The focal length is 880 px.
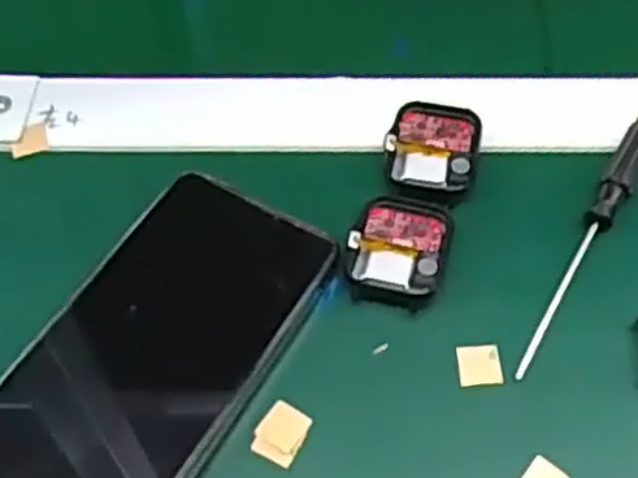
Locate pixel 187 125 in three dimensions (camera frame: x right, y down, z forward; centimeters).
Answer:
(-5.7, -5.0, 38.6)

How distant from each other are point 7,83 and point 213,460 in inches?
8.11

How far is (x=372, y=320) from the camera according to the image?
0.33m

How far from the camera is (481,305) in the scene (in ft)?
1.09

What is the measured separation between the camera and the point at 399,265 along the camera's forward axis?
33.9 cm

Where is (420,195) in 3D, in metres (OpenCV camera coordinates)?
(0.041, -0.018, 0.357)

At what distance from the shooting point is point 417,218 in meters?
0.35

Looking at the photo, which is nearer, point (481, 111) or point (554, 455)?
point (554, 455)

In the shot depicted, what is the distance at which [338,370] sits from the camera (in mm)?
323

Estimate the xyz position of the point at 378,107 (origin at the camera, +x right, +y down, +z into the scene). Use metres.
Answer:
(0.026, -0.057, 0.377)

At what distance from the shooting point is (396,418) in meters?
0.31

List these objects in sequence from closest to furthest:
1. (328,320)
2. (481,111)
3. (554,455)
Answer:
(554,455) < (328,320) < (481,111)

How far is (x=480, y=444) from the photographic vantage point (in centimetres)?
30.7

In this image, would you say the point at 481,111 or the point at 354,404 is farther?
the point at 481,111

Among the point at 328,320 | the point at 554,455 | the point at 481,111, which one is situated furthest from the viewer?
the point at 481,111

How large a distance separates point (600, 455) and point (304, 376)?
0.11m

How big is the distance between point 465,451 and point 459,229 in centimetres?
9.0

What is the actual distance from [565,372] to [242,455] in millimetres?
121

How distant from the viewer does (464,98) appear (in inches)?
14.92

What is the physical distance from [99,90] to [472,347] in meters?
0.20

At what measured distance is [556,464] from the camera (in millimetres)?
302

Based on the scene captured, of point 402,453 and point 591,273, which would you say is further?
point 591,273

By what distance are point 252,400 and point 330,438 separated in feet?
0.10
